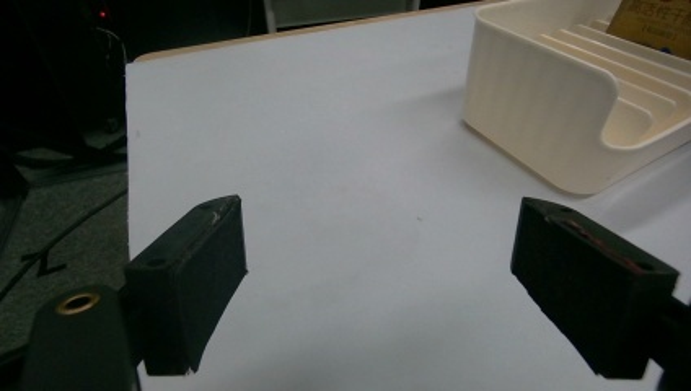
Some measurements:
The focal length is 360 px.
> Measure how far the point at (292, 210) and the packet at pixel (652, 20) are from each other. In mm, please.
About 342 mm apart.
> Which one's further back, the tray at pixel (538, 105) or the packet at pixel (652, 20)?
The packet lies farther out.
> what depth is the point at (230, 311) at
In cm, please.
Somewhere near 19.2 cm.
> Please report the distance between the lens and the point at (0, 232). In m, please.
Maybe 1.047 m.
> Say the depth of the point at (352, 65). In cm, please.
Estimated at 40.8 cm.
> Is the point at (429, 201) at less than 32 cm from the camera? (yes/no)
yes
